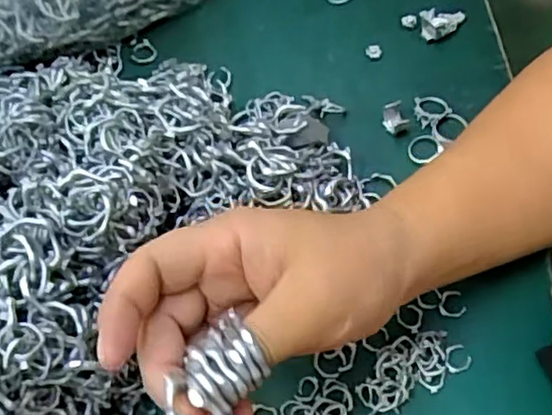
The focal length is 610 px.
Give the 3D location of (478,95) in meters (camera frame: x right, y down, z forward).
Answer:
(0.131, -0.071, 0.389)

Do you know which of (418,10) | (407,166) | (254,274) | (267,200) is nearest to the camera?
(254,274)

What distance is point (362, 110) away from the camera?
1.283ft

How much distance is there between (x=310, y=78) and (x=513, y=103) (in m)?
0.138

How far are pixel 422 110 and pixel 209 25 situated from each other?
0.537ft

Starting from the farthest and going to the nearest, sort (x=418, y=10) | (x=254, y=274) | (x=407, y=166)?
(x=418, y=10), (x=407, y=166), (x=254, y=274)

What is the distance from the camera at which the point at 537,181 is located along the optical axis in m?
0.275

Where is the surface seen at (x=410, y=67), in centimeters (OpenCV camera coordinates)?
(9.0, -9.2, 40.4)

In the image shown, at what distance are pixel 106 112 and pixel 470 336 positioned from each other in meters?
0.229

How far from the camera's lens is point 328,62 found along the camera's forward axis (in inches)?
16.14

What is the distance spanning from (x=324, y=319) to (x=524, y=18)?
127.4cm

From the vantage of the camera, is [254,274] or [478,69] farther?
[478,69]

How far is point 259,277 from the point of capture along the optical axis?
235mm

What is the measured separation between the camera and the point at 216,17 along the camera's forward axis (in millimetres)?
442

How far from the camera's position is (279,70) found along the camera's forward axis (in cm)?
41.0

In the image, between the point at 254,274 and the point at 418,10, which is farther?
the point at 418,10

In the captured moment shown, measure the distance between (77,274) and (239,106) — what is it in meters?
0.168

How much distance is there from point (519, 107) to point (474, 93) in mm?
85

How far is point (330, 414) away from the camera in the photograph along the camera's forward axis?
30.7 centimetres

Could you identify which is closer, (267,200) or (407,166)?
(267,200)

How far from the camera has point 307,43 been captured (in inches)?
16.52

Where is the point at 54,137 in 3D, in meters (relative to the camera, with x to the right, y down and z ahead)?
(-0.115, -0.036, 0.334)

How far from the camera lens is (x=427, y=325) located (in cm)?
32.4
